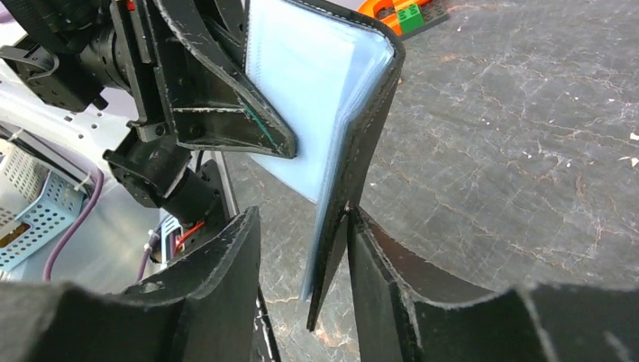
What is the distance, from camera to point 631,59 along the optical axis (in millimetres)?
358

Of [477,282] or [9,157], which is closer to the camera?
[477,282]

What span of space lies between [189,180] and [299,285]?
209 millimetres

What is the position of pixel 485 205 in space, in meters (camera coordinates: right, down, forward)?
(0.144, 0.021, 0.343)

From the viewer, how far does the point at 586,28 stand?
406 mm

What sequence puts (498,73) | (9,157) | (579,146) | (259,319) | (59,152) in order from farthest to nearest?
(59,152), (9,157), (498,73), (259,319), (579,146)

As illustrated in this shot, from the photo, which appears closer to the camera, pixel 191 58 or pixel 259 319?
pixel 191 58

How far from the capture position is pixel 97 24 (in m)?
0.263

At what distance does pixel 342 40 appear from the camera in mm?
160

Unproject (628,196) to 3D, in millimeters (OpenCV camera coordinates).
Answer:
(227, 11, 291)

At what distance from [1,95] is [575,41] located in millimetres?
622

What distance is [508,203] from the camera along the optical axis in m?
0.334

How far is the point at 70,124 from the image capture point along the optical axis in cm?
42.9

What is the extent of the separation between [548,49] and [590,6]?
2.74 inches

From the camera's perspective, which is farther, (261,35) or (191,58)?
(191,58)

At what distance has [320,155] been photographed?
199 millimetres

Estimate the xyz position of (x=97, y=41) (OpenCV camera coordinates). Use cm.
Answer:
(-15.5, -9.7, 26.3)

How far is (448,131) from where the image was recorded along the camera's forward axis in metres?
0.417

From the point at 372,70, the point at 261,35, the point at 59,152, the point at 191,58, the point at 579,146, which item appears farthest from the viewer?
the point at 59,152

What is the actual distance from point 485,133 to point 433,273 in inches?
13.47

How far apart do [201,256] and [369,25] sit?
11.4cm

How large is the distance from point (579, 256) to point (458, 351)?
29.2cm

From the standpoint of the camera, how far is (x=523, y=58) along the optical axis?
1.393 feet
